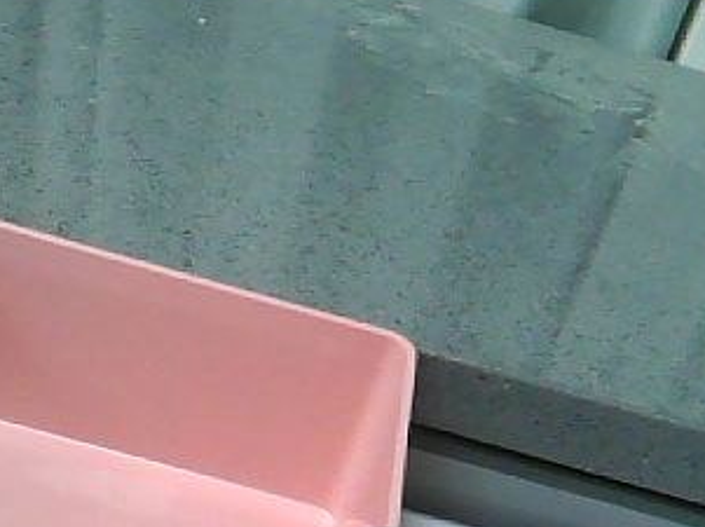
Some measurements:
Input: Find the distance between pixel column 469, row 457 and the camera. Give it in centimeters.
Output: 55.5 centimeters
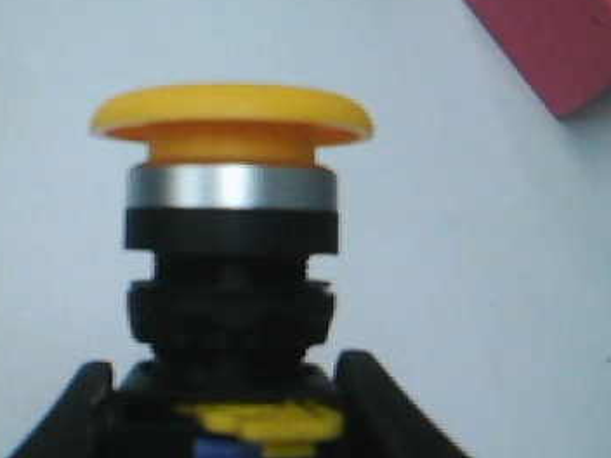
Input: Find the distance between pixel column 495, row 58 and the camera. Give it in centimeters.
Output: 30.2 centimeters
